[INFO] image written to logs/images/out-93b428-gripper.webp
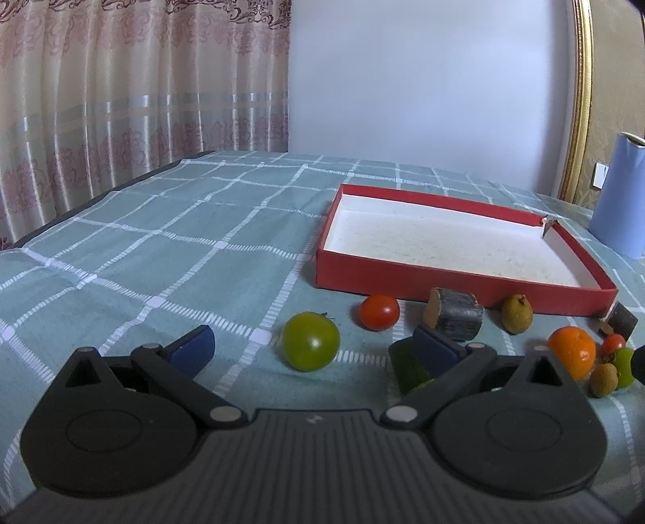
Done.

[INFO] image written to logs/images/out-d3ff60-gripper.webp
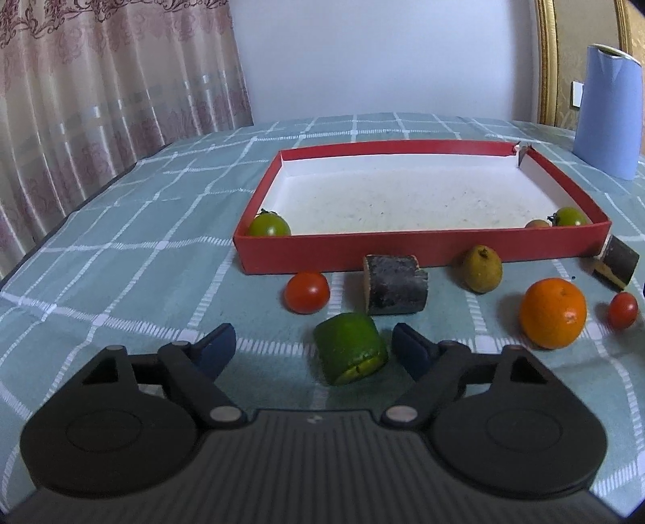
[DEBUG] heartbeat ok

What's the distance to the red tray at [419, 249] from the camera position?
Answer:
about 18.4 cm
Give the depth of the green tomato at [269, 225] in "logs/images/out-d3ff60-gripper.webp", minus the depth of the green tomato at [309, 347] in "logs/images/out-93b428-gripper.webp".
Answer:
5.2 cm
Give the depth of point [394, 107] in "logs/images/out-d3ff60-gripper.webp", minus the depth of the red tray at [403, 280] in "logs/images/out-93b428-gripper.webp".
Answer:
80.8 cm
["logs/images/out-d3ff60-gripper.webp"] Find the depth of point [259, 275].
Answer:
about 21.7 cm
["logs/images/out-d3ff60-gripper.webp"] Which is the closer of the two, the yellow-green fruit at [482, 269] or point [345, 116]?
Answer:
the yellow-green fruit at [482, 269]
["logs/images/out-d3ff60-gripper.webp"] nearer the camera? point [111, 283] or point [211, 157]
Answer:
point [111, 283]
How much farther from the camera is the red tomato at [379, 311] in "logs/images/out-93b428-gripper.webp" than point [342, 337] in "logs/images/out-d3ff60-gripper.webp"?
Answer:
6.0 cm
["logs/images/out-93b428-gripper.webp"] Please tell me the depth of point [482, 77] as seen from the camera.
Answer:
about 84.8 cm
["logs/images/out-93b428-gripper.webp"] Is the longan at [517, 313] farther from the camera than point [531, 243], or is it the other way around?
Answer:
point [531, 243]
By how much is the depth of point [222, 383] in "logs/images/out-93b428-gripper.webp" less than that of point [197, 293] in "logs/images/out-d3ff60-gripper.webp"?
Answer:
5.9 cm
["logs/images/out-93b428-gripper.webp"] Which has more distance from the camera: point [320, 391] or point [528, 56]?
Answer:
point [528, 56]
